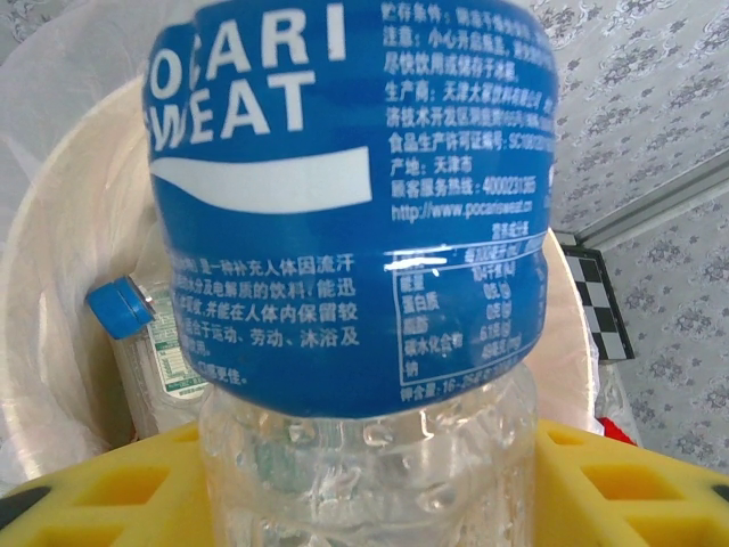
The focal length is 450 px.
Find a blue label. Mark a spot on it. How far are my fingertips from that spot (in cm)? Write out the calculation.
Where the fingertips would meet: pixel (376, 442), depth ≈ 9.3 cm
Blue label: pixel (353, 153), depth ≈ 5.3 cm
Forward = object depth - fingertip depth = 5.3 - 9.3 = -4.0 cm
Right of the fingertips ≈ -0.3 cm
Down from the fingertips ≈ -4.9 cm
Total distance = √(forward² + right² + down²) = √((-4.0)² + (-0.3)² + (-4.9)²) = 6.3 cm
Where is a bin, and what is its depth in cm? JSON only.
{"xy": [76, 213], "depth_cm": 17.6}
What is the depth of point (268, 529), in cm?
6.3
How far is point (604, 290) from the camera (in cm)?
69.3
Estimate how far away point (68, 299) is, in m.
0.189
